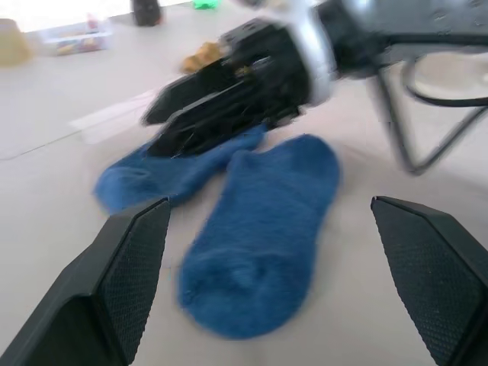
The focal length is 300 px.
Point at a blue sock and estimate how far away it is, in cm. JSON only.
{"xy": [246, 271], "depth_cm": 16.5}
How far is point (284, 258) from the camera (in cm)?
17.5
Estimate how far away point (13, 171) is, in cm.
26.2
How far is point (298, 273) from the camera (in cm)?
17.1
